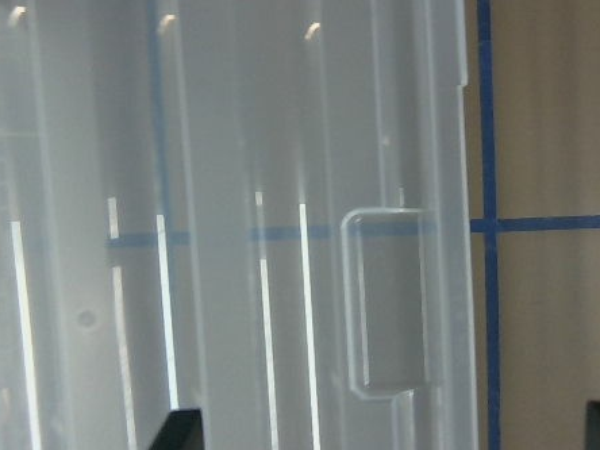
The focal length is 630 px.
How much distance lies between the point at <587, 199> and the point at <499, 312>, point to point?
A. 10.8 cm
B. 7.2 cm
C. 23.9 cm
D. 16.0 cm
A
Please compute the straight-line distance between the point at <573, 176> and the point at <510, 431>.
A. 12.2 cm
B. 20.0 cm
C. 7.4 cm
B
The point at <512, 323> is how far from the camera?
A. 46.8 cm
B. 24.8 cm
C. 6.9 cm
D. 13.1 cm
A
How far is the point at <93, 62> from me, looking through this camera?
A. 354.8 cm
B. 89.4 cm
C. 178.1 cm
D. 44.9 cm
D
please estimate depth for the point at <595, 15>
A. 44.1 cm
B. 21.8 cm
A
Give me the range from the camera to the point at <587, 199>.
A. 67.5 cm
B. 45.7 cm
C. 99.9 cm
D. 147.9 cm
B
